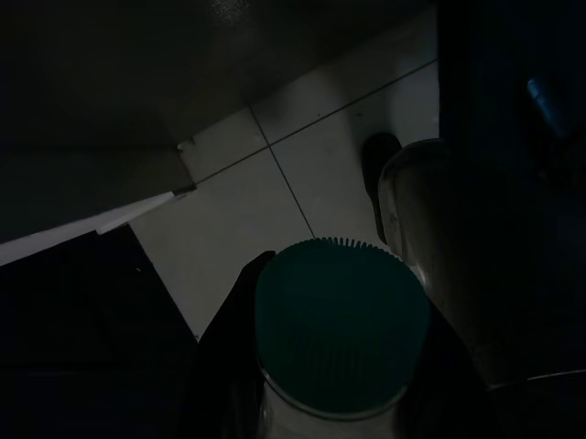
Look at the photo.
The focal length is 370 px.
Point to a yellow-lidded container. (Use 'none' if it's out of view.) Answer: none
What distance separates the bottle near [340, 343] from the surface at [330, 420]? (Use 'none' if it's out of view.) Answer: 1.2 cm
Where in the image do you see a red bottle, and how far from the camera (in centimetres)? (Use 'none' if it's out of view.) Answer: none
